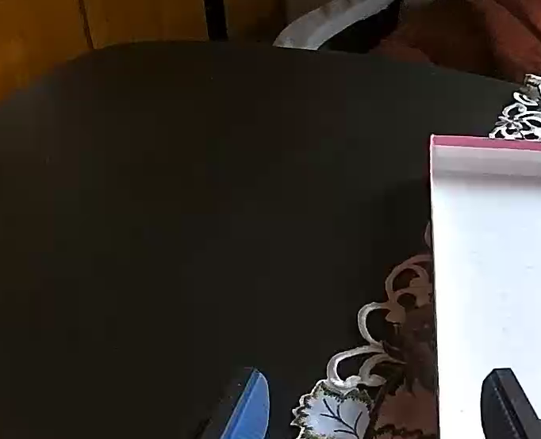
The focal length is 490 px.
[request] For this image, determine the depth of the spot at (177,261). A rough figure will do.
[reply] Estimated at 0.33 metres.
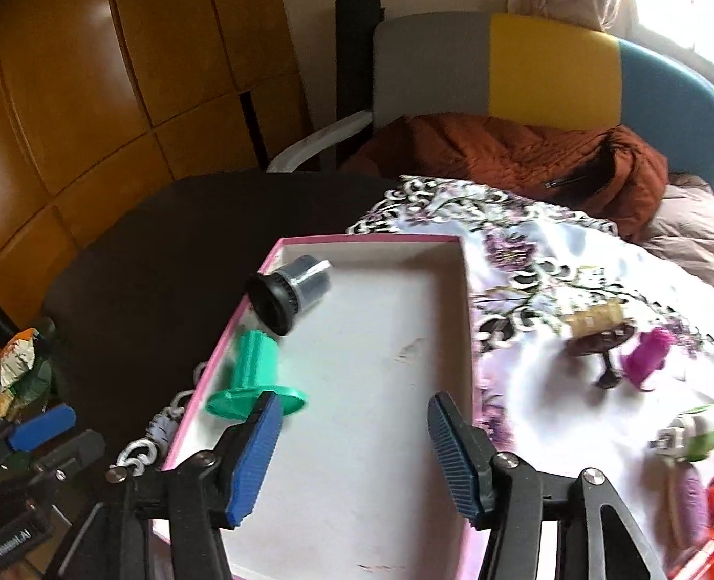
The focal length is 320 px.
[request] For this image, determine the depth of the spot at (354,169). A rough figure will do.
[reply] Estimated at 0.77 metres.
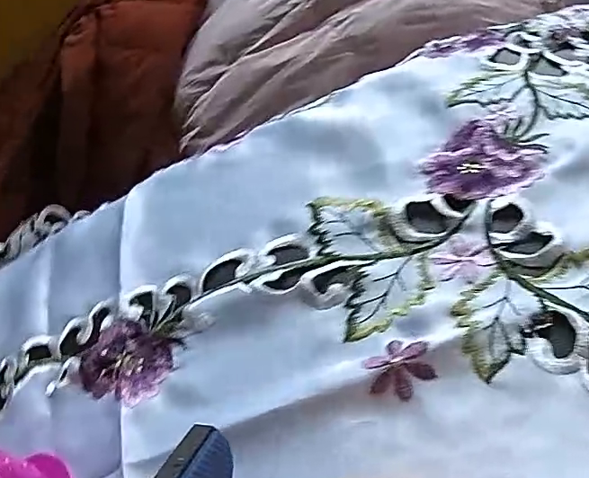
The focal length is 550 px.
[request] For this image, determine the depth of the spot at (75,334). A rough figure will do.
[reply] Estimated at 0.30 metres.
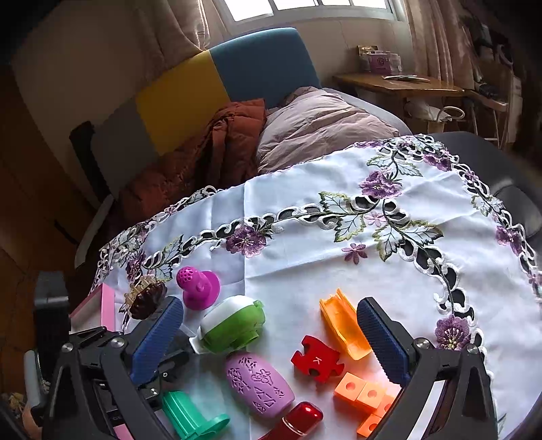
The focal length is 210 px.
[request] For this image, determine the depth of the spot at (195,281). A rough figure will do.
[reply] Estimated at 0.23 metres.
